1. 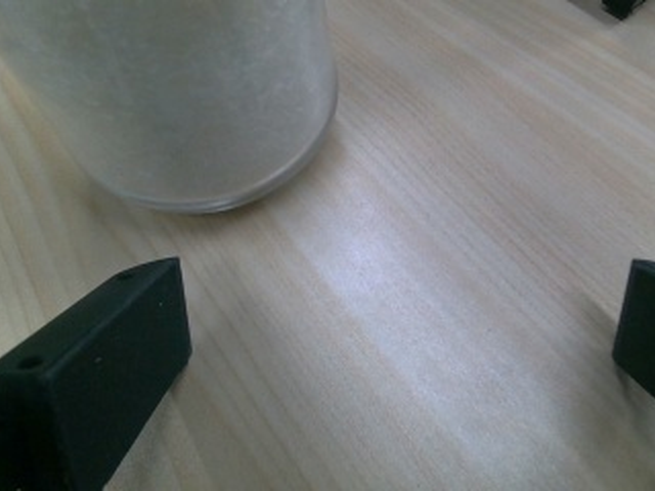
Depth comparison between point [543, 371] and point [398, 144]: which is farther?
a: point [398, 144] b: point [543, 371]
a: point [398, 144]
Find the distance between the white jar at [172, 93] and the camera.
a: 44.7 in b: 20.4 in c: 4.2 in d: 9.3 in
c: 4.2 in
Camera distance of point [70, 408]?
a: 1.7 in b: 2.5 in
b: 2.5 in
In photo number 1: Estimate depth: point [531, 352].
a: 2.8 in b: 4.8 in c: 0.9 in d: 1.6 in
b: 4.8 in
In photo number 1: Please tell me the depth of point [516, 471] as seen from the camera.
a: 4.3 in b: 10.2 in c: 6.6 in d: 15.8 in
a: 4.3 in
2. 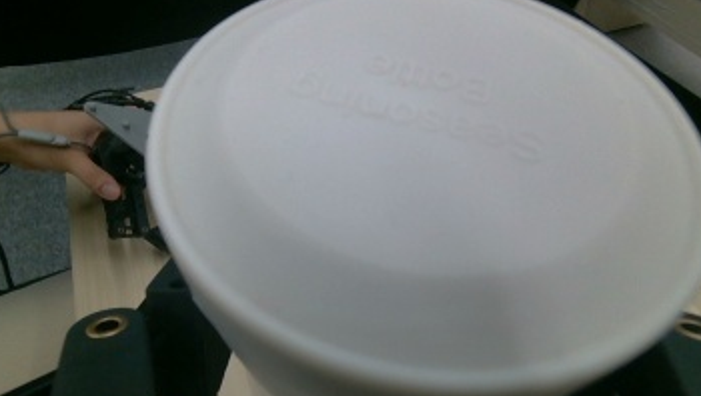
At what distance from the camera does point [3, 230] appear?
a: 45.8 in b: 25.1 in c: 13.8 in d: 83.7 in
a: 45.8 in
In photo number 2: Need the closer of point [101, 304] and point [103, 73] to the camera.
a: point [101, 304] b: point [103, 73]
a: point [101, 304]
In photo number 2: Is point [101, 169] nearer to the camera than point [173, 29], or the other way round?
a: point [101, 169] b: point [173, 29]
a: point [101, 169]
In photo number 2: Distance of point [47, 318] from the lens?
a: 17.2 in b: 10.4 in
a: 17.2 in
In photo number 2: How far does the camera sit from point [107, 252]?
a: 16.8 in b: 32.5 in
a: 16.8 in
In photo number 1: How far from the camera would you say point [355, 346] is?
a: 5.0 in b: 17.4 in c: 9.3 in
a: 5.0 in
